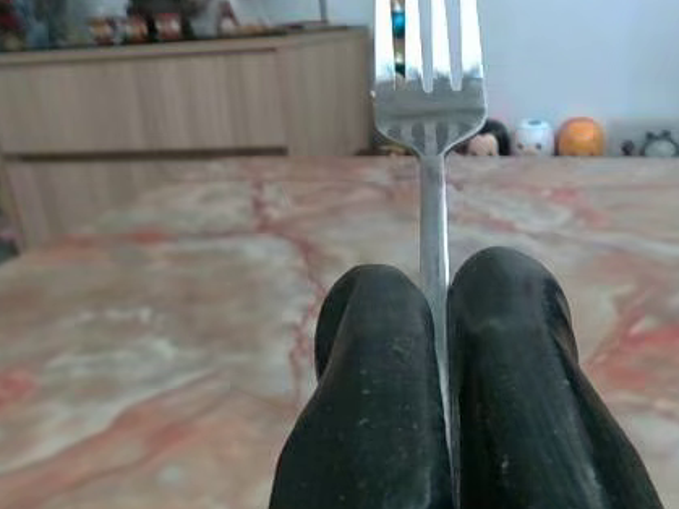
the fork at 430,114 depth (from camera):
13.3 centimeters
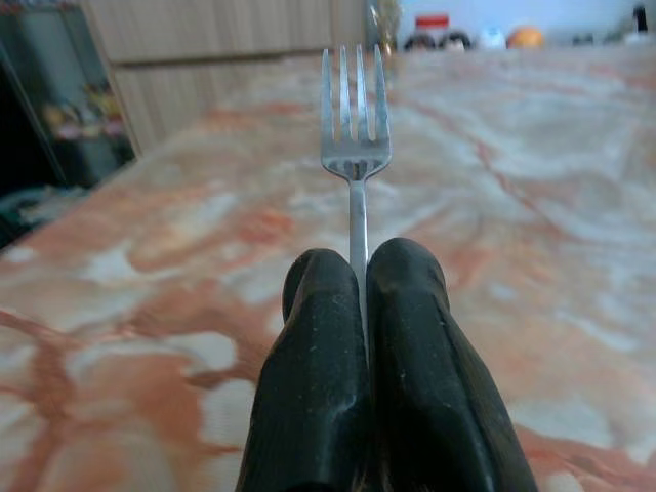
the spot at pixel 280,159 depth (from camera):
37.9 centimeters
